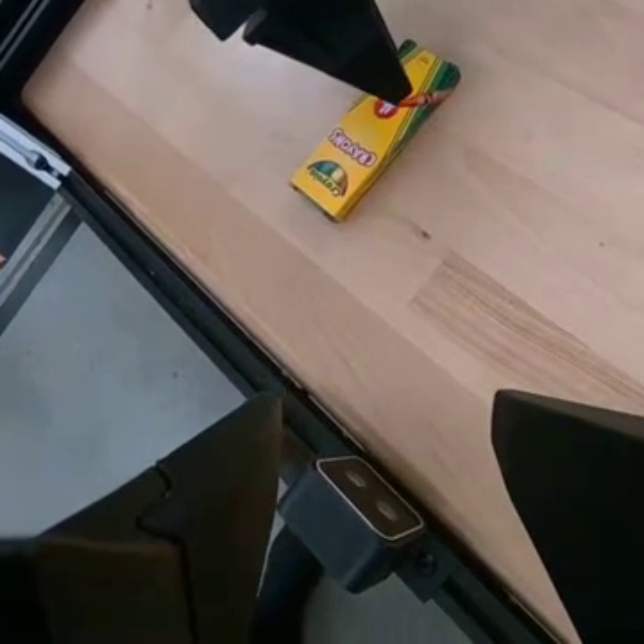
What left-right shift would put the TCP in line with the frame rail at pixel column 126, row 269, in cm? 14.6 centimetres left
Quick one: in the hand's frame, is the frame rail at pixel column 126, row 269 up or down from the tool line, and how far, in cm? 4.2 centimetres down
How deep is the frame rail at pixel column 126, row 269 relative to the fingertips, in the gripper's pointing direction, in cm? 25.6 centimetres
